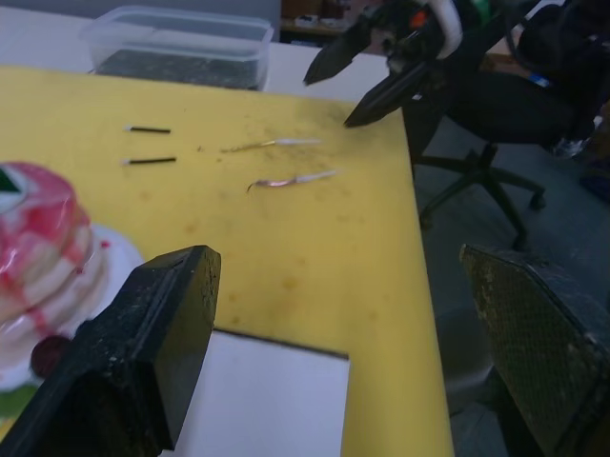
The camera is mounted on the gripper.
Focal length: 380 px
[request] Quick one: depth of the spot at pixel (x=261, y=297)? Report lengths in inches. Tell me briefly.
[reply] The distance between the lens and the spot at pixel (x=261, y=297) is 8.1 inches.
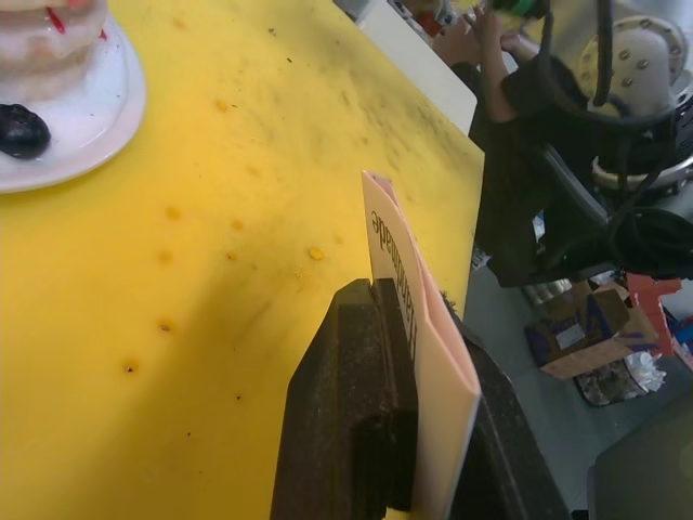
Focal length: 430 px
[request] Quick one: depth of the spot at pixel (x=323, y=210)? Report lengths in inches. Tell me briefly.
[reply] The distance between the lens and the spot at pixel (x=323, y=210) is 7.3 inches.
